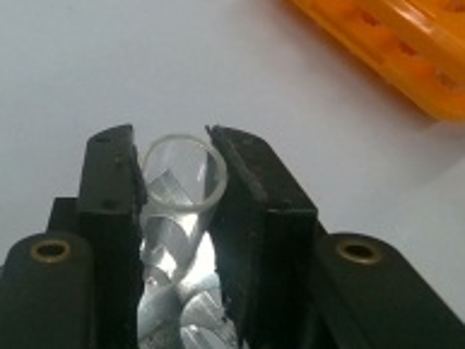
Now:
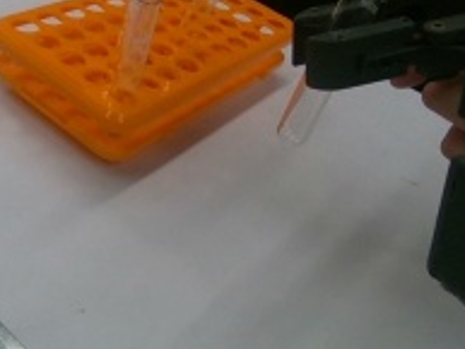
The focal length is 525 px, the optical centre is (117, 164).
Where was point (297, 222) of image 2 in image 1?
out of view
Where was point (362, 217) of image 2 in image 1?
out of view
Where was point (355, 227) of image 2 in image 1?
out of view
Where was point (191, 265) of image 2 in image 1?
out of view
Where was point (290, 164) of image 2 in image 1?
out of view
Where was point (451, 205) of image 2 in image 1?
on the gripper
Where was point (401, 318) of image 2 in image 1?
out of view
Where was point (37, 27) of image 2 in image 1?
out of view
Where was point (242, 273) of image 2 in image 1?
out of view
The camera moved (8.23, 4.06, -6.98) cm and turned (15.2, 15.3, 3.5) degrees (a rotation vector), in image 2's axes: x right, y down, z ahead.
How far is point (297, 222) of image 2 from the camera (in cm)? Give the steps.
Same point in image 1: out of view, so can't triangulate
Estimated depth: about 33.4 cm
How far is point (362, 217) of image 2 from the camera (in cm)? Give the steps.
Same point in image 1: out of view, so can't triangulate
Estimated depth: about 35.1 cm
